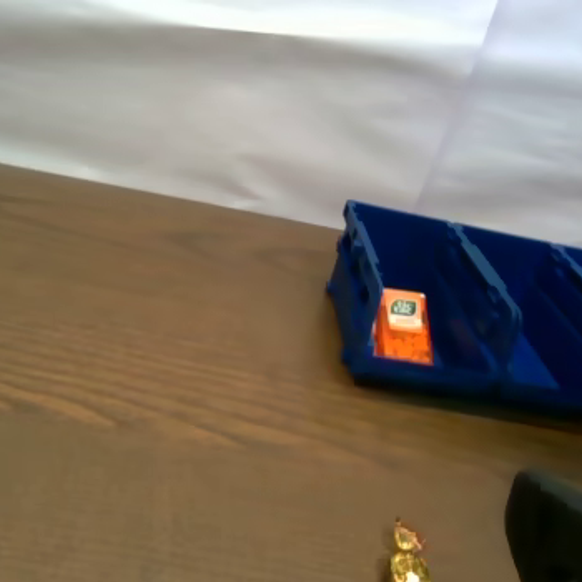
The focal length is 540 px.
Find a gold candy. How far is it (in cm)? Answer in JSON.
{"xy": [408, 571], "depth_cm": 26.1}
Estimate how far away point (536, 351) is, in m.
0.467
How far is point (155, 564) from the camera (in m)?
0.253
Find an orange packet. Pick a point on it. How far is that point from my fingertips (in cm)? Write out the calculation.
Where the fingertips would meet: pixel (237, 500), depth ≈ 9.6 cm
Orange packet: pixel (401, 338), depth ≈ 38.5 cm
Forward = object depth - fingertip depth = 38.5 - 9.6 = 28.9 cm
Right of the fingertips ≈ 11.8 cm
Down from the fingertips ≈ -0.9 cm
Total distance = √(forward² + right² + down²) = √(28.9² + 11.8² + (-0.9)²) = 31.2 cm
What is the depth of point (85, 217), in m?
0.533
